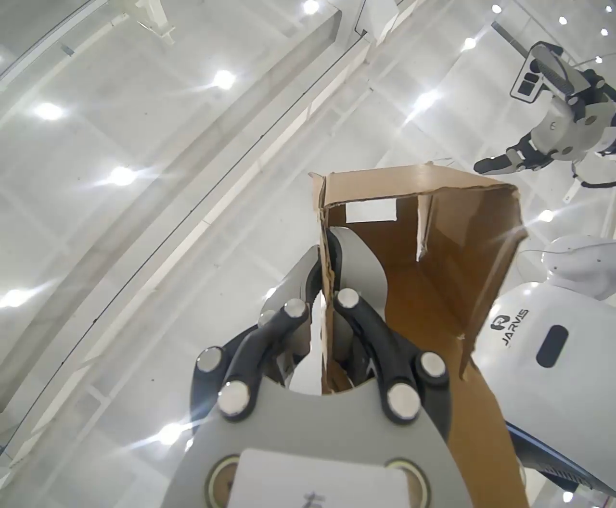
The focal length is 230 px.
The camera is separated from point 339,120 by 13.5 feet.
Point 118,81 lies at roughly 10.0 feet from the camera.
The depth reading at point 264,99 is 13.3 feet.
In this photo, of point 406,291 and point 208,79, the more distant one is point 208,79.
